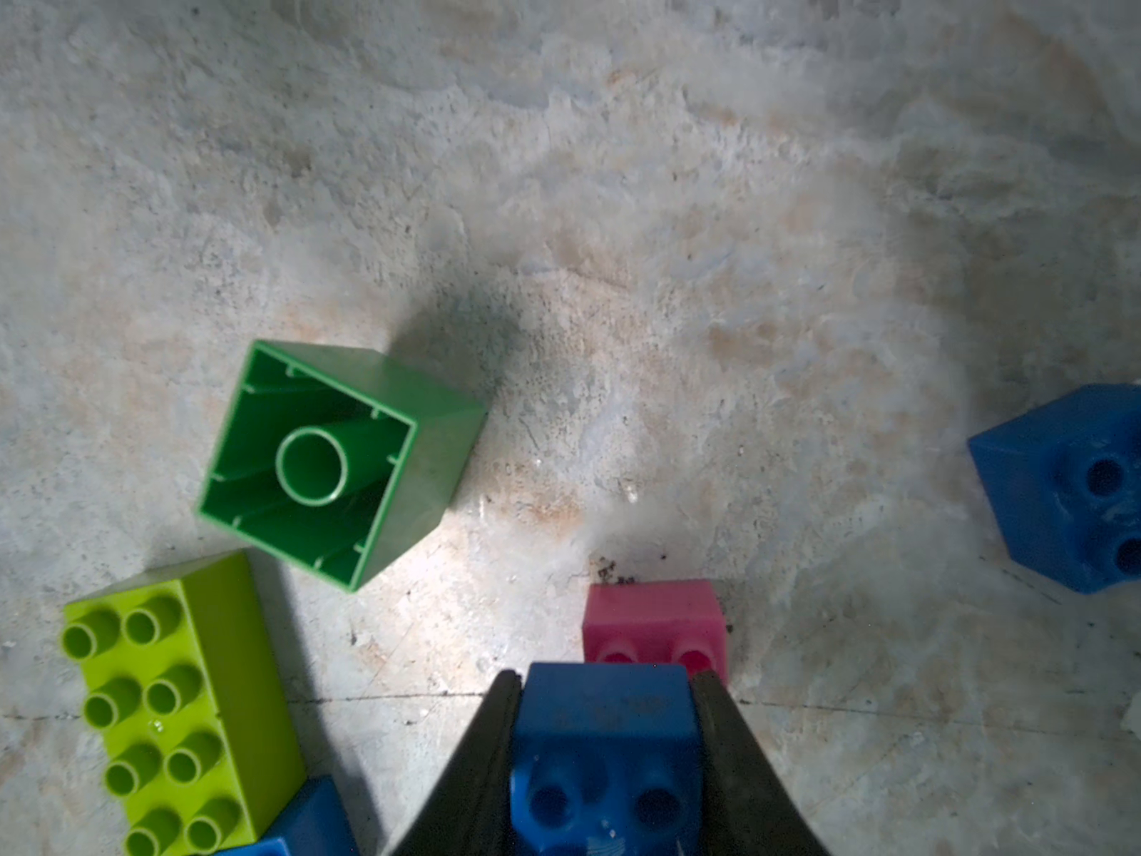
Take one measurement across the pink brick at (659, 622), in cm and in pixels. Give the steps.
Physical span ≈ 3.2 cm
Endpoints: (585, 612), (728, 633)
Apparent span = √((728 - 585)² + (633 - 612)²) = 145 px
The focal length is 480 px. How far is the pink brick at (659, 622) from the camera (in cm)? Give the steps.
Distance = focal length · physical span / apparent span = 480 · 3.2 / 145 = 10.6 cm
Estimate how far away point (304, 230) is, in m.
0.121
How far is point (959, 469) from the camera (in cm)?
11.9
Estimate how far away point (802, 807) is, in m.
0.129
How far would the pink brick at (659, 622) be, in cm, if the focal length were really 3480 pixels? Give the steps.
Distance = focal length · physical span / apparent span = 3480 · 3.2 / 145 = 76.8 cm
